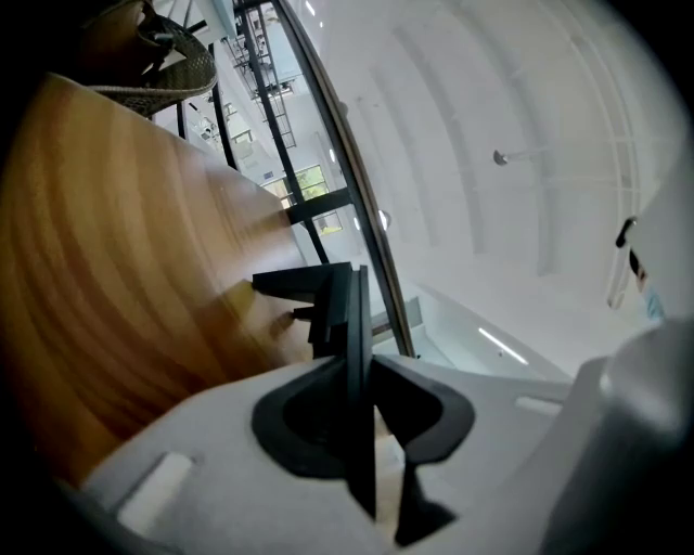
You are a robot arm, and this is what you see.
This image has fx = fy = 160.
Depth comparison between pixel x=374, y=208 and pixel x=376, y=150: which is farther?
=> pixel x=376, y=150
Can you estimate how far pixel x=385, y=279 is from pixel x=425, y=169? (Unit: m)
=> 4.09
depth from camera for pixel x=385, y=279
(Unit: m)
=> 0.63
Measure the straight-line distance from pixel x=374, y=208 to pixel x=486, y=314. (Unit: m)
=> 2.18
